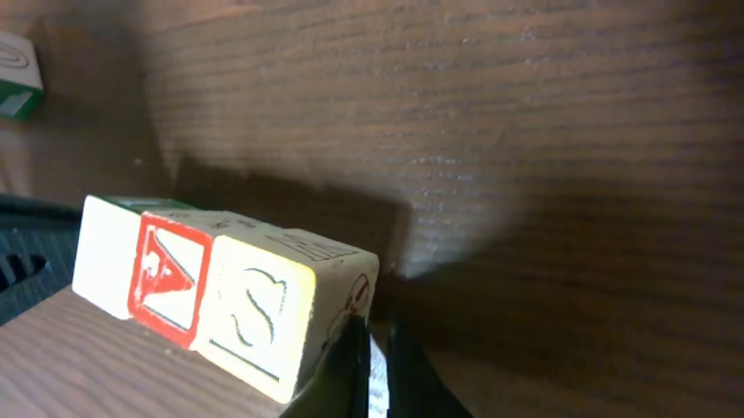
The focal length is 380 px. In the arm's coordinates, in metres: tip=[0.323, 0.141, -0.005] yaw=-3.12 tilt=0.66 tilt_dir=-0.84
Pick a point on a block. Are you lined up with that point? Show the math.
Block: at (21, 88)
Going straight down, the gripper lands at: (367, 345)
Offset right in the picture ≈ -0.186 m
Offset up in the picture ≈ 0.095 m
Picture right, in the arm's axes = (cos(yaw), sin(yaw)) = (cos(-3.12), sin(-3.12)) = (-1.000, -0.022)
Picture up, in the arm's axes = (-sin(yaw), cos(yaw)) = (0.022, -1.000)
Move = offset right × picture right + offset up × picture up = -0.186 × (-1.000, -0.022) + 0.095 × (0.022, -1.000) = (0.188, -0.091) m
Goal = tip + move = (0.323, 0.141) + (0.188, -0.091) = (0.511, 0.050) m
Distance to move = √(0.188² + (-0.091)²) = 0.209 m
Lined up (within 0.02 m)? 0.209 ≥ 0.02, so no
